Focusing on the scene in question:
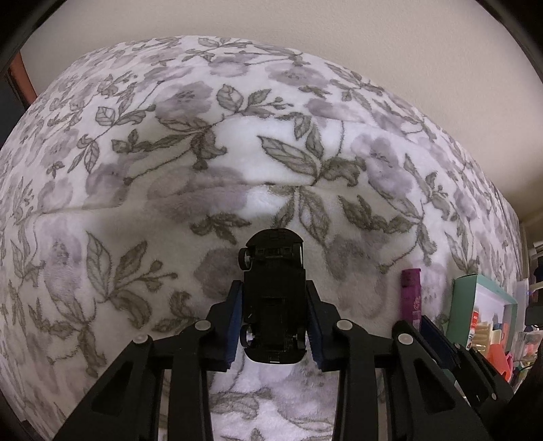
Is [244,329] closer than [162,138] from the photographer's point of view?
Yes

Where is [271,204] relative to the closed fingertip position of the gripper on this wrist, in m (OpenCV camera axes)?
(0.001, -0.054, 0.008)

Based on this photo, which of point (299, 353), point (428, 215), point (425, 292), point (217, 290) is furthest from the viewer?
point (428, 215)

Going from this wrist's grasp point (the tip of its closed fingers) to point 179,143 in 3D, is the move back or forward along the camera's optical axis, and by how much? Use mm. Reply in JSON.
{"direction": "forward", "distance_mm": 20}

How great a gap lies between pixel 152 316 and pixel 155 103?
0.20 meters

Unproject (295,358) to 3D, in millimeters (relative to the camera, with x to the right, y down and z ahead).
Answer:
(13, 64, 93)

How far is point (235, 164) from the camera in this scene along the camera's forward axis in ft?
0.50

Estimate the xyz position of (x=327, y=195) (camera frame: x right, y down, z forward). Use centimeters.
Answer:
(4.3, -2.8, 15.1)

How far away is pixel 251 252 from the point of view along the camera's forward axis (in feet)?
0.39

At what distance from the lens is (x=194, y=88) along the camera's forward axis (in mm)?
174

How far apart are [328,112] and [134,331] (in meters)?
0.26

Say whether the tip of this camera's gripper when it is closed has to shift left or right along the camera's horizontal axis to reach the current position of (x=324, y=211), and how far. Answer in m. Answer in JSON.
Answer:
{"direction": "right", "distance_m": 0.039}

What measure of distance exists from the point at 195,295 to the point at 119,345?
72mm

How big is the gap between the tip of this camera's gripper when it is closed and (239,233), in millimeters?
40

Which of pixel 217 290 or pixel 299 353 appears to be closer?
pixel 299 353

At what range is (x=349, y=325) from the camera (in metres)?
0.08

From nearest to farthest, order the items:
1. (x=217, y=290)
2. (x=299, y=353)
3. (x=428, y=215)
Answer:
(x=299, y=353) → (x=217, y=290) → (x=428, y=215)

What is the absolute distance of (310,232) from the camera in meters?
0.14

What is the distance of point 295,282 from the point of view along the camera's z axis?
106mm

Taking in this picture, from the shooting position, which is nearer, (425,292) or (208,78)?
(425,292)

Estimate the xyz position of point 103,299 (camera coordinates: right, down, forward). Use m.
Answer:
(-0.118, 0.047, 0.106)

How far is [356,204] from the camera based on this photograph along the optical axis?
0.509 feet

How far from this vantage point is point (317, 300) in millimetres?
97

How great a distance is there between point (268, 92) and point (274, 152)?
0.286 ft

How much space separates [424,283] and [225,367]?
0.580 feet

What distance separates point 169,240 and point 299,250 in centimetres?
8.4

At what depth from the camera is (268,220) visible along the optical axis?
0.14 meters
